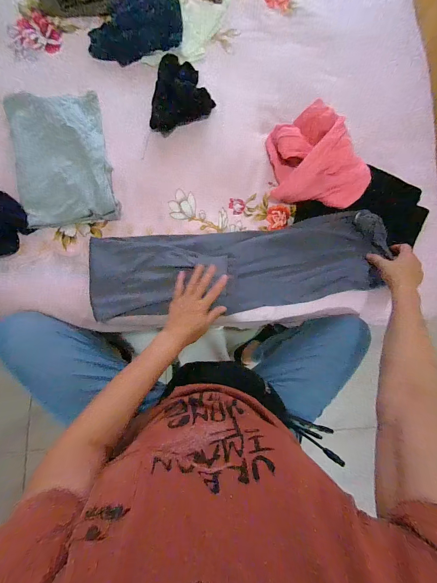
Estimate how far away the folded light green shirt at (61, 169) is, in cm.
56.5
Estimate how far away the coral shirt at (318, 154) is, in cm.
61.0
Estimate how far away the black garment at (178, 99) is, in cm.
62.6
